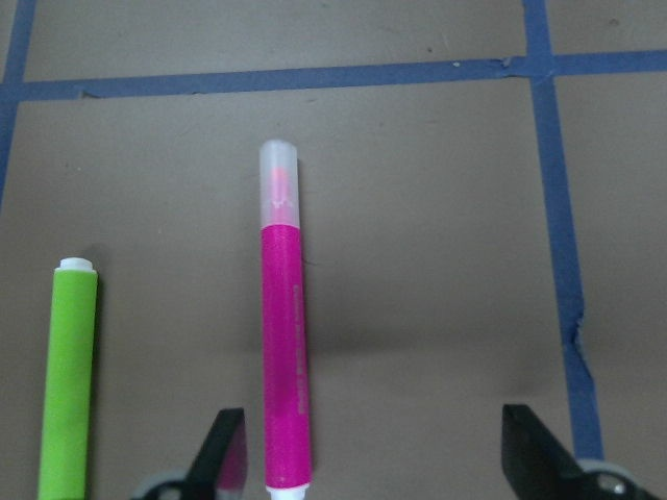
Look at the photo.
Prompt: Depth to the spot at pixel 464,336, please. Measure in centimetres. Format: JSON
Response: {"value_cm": 18.3}

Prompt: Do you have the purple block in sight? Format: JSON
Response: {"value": false}

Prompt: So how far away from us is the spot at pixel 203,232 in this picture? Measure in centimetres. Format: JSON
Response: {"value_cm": 20.2}

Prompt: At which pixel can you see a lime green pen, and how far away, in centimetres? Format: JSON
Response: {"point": [70, 375], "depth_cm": 18.2}

